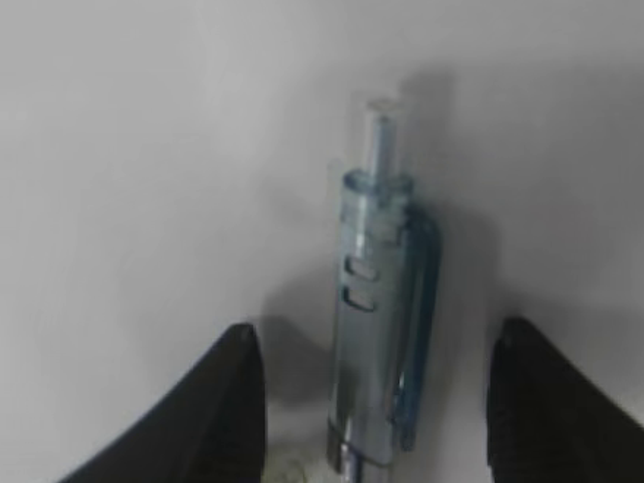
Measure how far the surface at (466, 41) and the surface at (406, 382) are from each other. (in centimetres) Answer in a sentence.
The estimated distance from the surface at (406, 382) to the surface at (466, 41) is 5.5 cm.
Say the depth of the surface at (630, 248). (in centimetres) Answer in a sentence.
The surface at (630, 248) sits 11.0 cm from the camera.
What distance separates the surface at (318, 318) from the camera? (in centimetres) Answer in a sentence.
Looking through the camera, the surface at (318, 318) is about 12.3 cm away.
